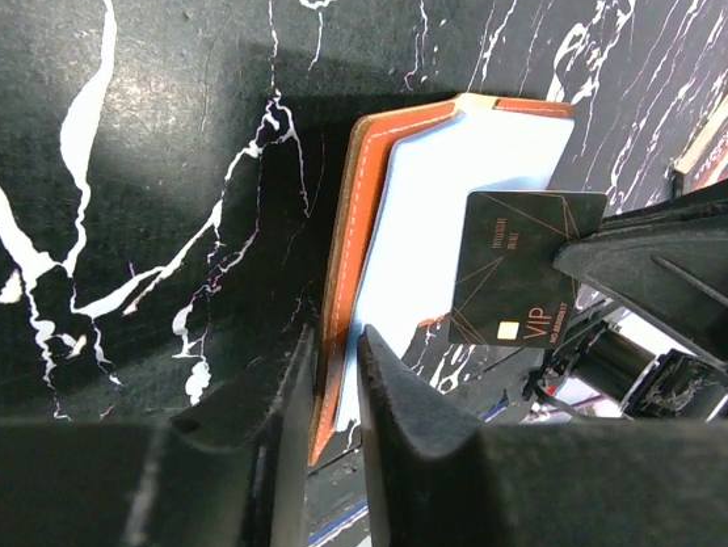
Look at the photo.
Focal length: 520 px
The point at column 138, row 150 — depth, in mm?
106 mm

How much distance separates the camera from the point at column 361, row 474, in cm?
30.4 cm

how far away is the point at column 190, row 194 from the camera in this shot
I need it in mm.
121 mm

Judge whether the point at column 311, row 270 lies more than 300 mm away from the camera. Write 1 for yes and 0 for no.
0

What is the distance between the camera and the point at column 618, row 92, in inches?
10.8 in

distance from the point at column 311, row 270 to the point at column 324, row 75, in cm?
6.3 cm

